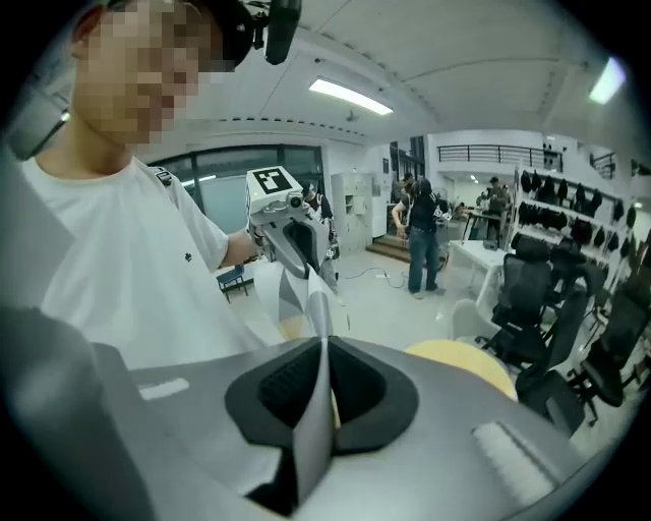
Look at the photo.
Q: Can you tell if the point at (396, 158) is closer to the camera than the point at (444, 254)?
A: No
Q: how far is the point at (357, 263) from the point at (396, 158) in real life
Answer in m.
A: About 4.14 m
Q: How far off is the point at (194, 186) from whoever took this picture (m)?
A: About 2.13 m
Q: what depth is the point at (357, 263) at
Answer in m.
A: About 3.21 m
